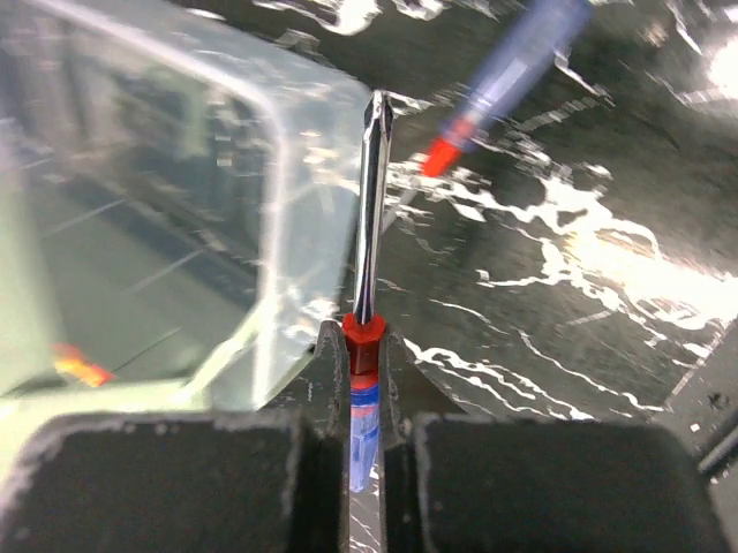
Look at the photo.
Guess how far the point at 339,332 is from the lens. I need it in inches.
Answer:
I'd estimate 5.3 in.
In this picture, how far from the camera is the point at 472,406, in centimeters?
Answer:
Close to 33.3 cm.
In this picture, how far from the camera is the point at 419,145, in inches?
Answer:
Roughly 10.3 in.
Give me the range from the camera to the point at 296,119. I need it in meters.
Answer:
Estimated at 0.181 m.
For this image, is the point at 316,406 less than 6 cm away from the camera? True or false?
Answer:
false
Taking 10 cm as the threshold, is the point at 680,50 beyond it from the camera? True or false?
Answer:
true
